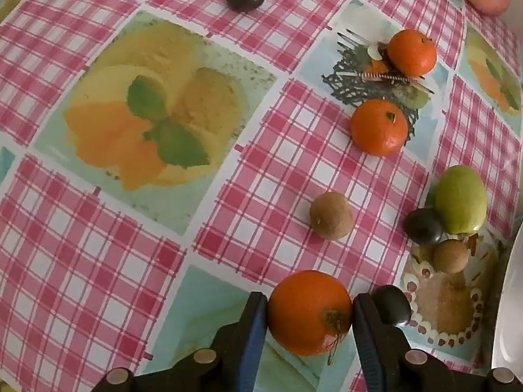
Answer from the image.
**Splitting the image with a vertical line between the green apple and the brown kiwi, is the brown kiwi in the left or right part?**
left

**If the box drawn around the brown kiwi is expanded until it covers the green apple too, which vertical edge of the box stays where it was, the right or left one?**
left

